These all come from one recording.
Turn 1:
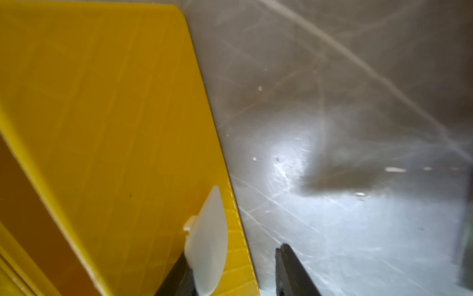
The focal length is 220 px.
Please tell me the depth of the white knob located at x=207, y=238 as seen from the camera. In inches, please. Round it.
4
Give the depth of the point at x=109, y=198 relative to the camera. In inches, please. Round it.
3
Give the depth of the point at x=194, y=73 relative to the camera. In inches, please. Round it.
4
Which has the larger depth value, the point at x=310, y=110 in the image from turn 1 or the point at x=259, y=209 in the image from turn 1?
point at x=259, y=209 in the image from turn 1
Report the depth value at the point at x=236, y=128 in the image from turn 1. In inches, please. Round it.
4
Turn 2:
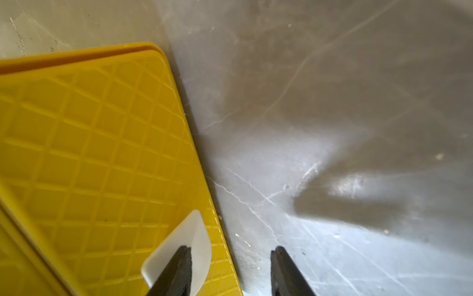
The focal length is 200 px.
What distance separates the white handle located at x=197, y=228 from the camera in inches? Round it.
4
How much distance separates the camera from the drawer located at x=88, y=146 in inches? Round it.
3
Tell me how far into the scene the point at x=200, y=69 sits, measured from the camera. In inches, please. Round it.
4
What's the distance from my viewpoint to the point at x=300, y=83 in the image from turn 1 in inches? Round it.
3
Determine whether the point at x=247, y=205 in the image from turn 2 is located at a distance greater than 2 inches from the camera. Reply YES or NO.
YES
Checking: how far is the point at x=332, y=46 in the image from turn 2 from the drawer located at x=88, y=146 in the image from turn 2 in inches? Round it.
4
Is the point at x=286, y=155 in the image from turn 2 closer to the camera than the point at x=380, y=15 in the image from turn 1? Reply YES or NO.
NO
